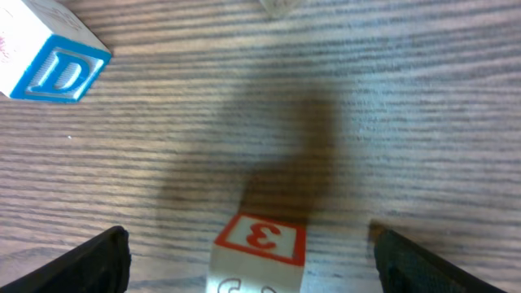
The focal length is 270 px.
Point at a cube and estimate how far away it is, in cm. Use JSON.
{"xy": [257, 260], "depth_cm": 8.1}
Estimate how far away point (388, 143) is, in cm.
10.1
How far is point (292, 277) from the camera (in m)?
0.080
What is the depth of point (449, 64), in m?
0.094
